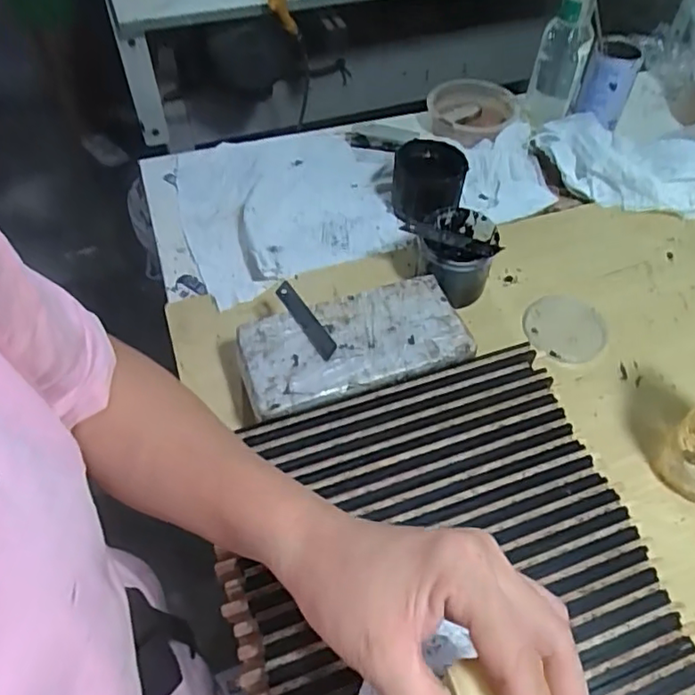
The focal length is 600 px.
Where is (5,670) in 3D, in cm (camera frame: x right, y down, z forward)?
(-12.0, 11.4, 21.2)

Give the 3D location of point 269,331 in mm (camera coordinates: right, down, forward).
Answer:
(-70, -15, 543)

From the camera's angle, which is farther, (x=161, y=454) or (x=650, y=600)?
(x=650, y=600)

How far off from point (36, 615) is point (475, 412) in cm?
36.9

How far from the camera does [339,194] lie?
0.781 metres

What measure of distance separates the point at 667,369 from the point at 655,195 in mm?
240

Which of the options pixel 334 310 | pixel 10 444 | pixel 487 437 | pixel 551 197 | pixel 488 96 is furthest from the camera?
pixel 488 96

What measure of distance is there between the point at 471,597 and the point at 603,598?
0.245 meters

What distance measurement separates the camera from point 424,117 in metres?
0.864

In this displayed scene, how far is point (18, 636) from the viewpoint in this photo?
0.715 ft

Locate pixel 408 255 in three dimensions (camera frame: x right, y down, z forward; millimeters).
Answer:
(71, -107, 699)

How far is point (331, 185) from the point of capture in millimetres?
787

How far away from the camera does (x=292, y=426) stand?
50.0 cm

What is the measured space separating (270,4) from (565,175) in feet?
1.971

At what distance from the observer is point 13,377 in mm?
258

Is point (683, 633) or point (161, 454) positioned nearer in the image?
point (161, 454)

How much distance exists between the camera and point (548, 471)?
48.6 centimetres

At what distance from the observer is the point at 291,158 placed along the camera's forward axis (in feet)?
2.626

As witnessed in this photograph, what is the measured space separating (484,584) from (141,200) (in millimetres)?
1433

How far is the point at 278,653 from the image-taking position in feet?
1.317

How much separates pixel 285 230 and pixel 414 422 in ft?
1.095

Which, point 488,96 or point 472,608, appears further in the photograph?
point 488,96

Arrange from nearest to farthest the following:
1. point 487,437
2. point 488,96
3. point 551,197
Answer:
point 487,437
point 551,197
point 488,96
